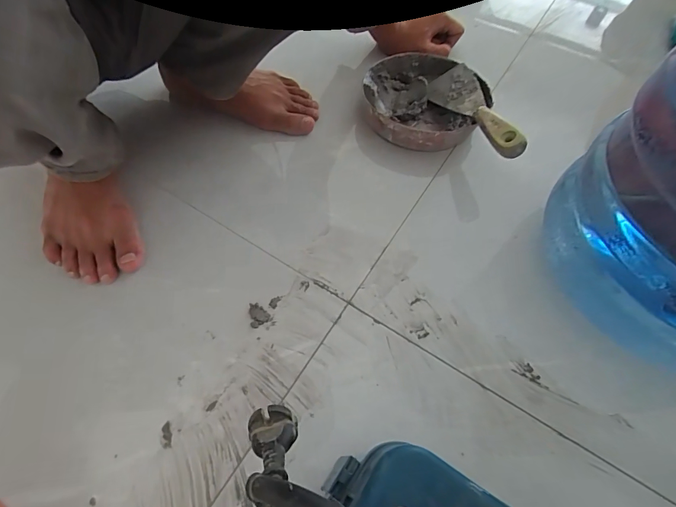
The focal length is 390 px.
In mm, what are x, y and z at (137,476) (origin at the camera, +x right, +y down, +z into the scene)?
(-175, 193, 321)

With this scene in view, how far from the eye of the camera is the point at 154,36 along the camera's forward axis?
1.266 feet

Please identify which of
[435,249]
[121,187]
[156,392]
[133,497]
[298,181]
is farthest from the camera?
[435,249]

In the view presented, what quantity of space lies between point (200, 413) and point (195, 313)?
0.101 m

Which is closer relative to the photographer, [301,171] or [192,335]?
[192,335]

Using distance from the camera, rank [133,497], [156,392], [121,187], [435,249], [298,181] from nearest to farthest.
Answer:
[133,497] < [156,392] < [121,187] < [298,181] < [435,249]

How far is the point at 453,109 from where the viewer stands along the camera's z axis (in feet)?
1.805

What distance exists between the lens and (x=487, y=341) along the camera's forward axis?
41.9 centimetres

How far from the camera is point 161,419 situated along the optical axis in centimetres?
34.5

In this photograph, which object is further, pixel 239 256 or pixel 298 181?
pixel 298 181

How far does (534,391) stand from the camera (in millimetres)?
396

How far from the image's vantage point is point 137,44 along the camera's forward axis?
0.381 meters

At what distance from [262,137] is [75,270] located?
28.8 cm

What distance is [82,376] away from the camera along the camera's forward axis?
0.358 metres

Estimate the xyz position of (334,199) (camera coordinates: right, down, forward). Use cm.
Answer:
(-0.7, -6.9, 50.1)

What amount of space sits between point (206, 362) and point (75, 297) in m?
0.168

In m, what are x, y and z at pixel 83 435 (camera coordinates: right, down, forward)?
(-0.233, 0.166, 0.333)

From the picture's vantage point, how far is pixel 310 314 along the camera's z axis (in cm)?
41.4

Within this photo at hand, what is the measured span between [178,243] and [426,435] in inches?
12.77

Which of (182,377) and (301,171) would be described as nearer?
(182,377)

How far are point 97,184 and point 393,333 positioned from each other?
36.8cm

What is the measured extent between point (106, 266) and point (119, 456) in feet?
0.630

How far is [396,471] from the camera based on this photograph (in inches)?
9.42
